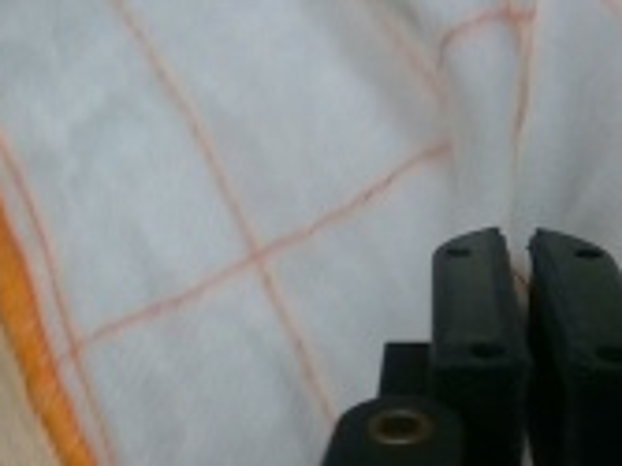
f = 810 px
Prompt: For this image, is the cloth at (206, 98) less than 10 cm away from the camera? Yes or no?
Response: No.

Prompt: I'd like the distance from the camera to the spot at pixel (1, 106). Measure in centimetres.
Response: Depth: 19 cm.

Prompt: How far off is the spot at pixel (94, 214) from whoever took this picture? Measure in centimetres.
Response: Close to 17 cm.

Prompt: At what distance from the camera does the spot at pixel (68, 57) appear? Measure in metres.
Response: Maybe 0.19 m.

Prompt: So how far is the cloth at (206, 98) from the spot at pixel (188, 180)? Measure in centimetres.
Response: Just about 2 cm.

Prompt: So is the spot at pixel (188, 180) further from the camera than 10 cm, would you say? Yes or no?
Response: Yes.

